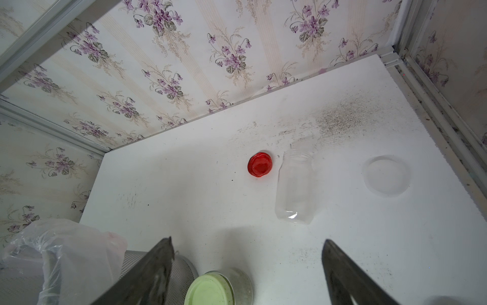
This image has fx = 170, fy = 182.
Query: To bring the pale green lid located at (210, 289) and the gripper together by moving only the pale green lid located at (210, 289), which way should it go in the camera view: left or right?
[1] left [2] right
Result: [2]
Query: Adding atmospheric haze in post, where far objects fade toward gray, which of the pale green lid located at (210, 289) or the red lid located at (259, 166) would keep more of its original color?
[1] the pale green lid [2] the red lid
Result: [1]
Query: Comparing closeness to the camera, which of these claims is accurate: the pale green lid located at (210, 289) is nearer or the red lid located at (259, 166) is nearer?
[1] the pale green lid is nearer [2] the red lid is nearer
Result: [1]
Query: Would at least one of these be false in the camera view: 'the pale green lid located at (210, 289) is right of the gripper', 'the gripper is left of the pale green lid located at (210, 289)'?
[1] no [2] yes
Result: [2]
